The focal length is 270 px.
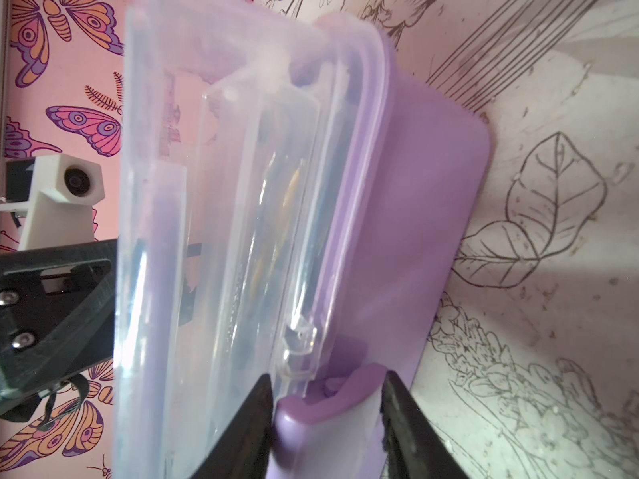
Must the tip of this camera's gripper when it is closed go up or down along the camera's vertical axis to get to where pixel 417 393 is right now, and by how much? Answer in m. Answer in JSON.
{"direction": "down", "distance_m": 0.027}

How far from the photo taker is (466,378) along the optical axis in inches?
4.70

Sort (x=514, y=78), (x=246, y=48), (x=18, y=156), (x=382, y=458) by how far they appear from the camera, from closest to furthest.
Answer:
(x=246, y=48), (x=514, y=78), (x=382, y=458), (x=18, y=156)

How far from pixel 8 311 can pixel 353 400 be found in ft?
0.54

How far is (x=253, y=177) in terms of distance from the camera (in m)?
0.08

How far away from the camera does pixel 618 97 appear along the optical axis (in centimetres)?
8.1

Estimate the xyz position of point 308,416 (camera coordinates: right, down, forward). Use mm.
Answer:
(-3, 48, 78)

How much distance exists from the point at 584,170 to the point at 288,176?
9.9 cm

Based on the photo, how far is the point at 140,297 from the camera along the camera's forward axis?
82 mm

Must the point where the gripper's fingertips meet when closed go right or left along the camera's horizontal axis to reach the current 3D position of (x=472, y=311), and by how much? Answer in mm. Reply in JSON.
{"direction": "right", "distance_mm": 65}

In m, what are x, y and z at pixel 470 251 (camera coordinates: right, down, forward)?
(0.069, 0.005, 0.121)

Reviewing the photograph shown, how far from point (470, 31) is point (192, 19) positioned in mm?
128

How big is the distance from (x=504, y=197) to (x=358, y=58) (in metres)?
0.08

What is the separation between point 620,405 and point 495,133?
97 mm

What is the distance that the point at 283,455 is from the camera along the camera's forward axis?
80 millimetres

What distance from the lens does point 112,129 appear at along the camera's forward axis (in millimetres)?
545

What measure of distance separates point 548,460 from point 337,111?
0.13 meters

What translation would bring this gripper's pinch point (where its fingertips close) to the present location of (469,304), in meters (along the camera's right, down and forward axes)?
(0.065, -0.022, 0.024)

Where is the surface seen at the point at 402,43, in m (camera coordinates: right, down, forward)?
(0.053, -0.116, 0.167)

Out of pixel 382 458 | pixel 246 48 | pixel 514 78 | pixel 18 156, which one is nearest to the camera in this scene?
pixel 246 48

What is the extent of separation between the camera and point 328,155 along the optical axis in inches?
3.07

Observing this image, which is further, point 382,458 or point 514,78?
point 382,458

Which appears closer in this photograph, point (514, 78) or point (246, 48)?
point (246, 48)

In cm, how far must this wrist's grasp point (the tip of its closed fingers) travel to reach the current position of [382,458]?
9.1

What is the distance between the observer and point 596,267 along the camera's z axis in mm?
84

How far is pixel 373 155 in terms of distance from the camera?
2.92 inches

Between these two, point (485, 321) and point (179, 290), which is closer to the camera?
point (179, 290)
